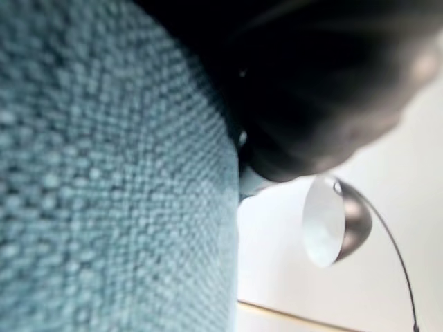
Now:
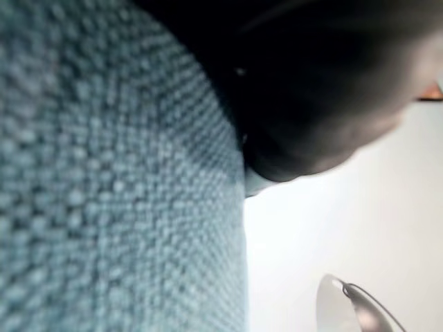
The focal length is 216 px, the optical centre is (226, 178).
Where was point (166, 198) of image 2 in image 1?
moved
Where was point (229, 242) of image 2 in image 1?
moved
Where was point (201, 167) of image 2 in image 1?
moved
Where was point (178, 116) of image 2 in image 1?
moved
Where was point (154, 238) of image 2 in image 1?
moved
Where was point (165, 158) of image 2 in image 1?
moved
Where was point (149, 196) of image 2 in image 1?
moved
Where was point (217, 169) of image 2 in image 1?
moved
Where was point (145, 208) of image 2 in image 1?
moved
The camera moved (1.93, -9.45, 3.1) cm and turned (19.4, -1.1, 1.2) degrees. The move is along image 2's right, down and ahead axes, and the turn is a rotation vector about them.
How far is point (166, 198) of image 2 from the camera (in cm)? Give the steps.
Same point in image 1: it moved, so can't triangulate
Estimated depth ~ 6.3 cm
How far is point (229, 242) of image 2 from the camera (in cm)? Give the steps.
Same point in image 1: it moved, so can't triangulate
Estimated depth ~ 8.7 cm
